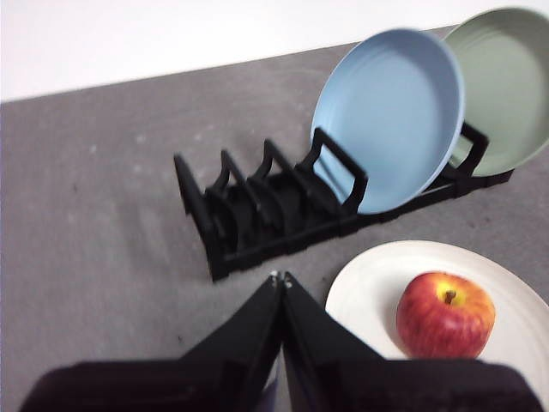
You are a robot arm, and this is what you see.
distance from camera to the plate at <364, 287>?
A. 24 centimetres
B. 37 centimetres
B
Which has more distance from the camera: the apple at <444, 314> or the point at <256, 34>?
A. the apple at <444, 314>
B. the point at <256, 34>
B
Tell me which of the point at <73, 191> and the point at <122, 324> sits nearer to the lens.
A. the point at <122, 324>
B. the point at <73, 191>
A
